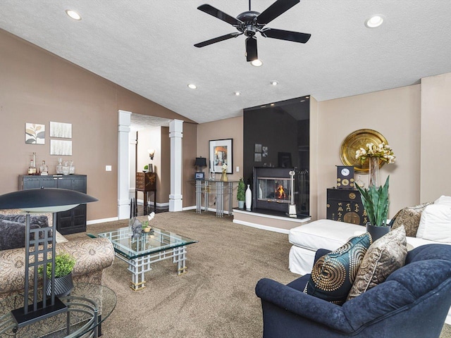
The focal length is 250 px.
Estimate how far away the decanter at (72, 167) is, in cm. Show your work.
Endpoints: (72, 160), (72, 174)
Actual span ≈ 28.0 cm
Apparent span = 174 - 160 = 14 px
Depth = focal length · actual span / apparent span = 250 · 28.0 / 14 = 500.0 cm
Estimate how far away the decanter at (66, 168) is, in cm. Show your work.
Endpoints: (65, 161), (65, 175)
Actual span ≈ 27.6 cm
Apparent span = 175 - 161 = 14 px
Depth = focal length · actual span / apparent span = 250 · 27.6 / 14 = 492.9 cm
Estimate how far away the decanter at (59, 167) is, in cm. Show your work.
Endpoints: (59, 157), (59, 174)
Actual span ≈ 33.0 cm
Apparent span = 174 - 157 = 17 px
Depth = focal length · actual span / apparent span = 250 · 33.0 / 17 = 485.3 cm
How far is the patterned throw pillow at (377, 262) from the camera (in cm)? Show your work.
Endpoints: (347, 295), (408, 247)
Actual span ≈ 34.1 cm
Apparent span = √((408 - 347)² + (295 - 247)²) = 78 px
Depth = focal length · actual span / apparent span = 250 · 34.1 / 78 = 109.3 cm
